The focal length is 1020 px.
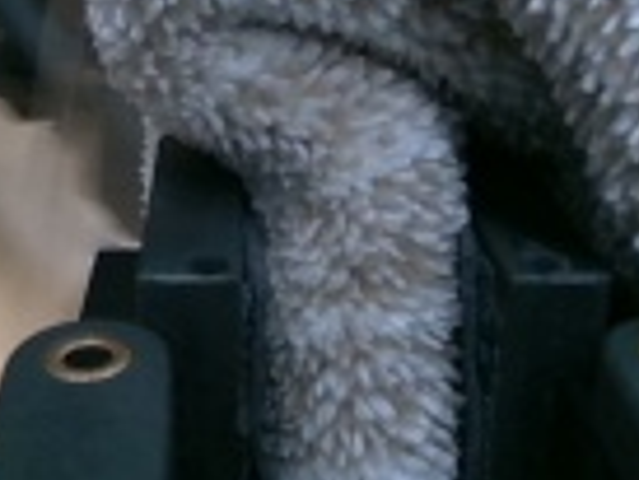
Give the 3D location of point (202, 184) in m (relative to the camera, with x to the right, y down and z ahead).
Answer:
(-0.010, -0.005, 0.085)

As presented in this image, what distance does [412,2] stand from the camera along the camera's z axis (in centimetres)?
7.8

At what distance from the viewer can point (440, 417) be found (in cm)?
8.1

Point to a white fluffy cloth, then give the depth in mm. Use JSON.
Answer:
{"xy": [473, 30], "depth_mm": 80}

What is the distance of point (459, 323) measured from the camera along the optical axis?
0.268 ft

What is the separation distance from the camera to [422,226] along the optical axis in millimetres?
80

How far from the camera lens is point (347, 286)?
0.262 ft

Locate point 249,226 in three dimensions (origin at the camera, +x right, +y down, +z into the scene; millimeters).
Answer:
(-6, -1, 82)

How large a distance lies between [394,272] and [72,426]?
2.8cm

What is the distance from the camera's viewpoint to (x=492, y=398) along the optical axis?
78mm

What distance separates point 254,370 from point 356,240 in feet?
0.043

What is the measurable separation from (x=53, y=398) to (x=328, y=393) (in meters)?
0.023

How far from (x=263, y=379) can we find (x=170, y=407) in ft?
0.060

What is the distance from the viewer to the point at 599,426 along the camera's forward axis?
0.237 ft

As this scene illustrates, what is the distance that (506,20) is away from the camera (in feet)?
0.261
